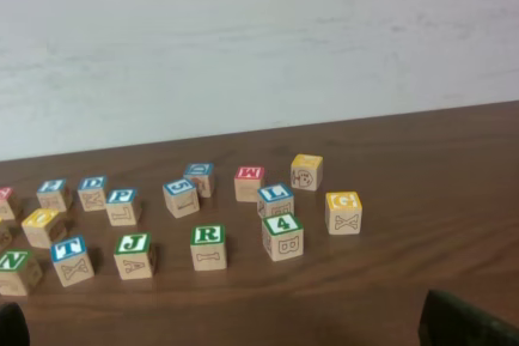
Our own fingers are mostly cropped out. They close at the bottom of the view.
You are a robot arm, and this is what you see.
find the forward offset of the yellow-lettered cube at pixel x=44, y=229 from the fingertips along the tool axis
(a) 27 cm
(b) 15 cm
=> (a) 27 cm
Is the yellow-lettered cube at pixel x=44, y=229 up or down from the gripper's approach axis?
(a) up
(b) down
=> (b) down
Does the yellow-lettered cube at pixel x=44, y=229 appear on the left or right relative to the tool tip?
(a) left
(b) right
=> (a) left
